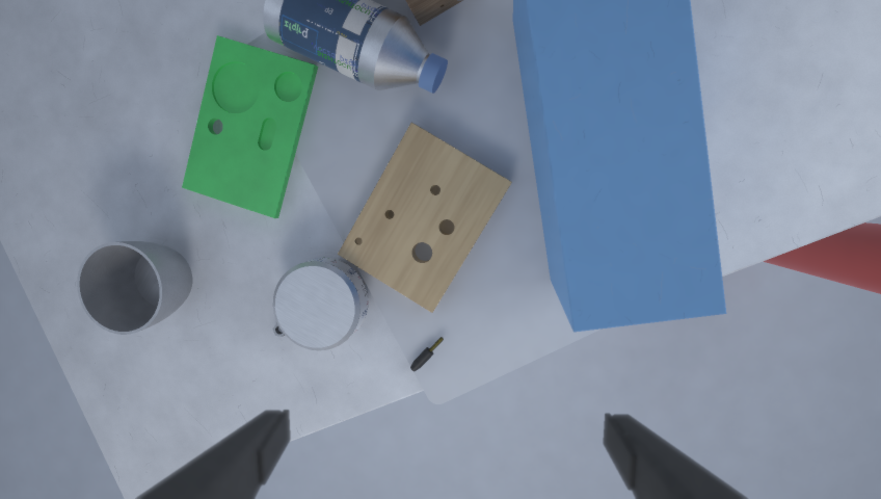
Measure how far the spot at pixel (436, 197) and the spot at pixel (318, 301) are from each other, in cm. 14.6
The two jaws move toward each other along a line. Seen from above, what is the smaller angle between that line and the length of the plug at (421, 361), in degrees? 48
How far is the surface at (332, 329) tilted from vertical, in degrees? 90
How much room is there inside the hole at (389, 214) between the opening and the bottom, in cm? 1.3
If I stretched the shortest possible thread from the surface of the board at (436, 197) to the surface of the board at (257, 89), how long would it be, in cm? 7.3
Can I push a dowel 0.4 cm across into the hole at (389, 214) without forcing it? yes
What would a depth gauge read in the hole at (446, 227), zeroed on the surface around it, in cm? 1.4
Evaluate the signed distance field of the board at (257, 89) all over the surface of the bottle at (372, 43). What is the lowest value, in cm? 0.9
